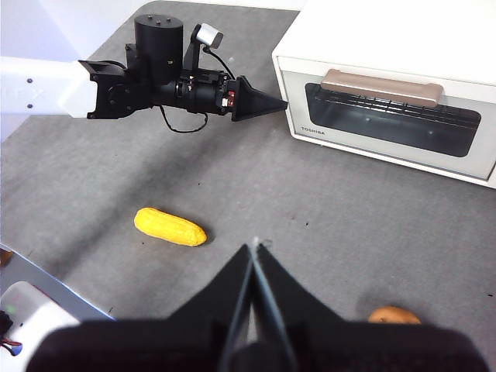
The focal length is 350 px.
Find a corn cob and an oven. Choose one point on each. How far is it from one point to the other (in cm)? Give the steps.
Corn cob: pixel (171, 228), depth ≈ 55.2 cm
Oven: pixel (387, 39), depth ≈ 42.9 cm
Difference across the image ≈ 38.3 cm
Depth difference = 55.2 - 42.9 = 12.3 cm
Straight-line distance = √(difference across the image² + depth difference²) = √(38.3² + 12.3²) = 40.2 cm
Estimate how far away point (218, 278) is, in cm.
10.0
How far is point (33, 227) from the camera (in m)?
0.673
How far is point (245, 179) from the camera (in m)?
0.618
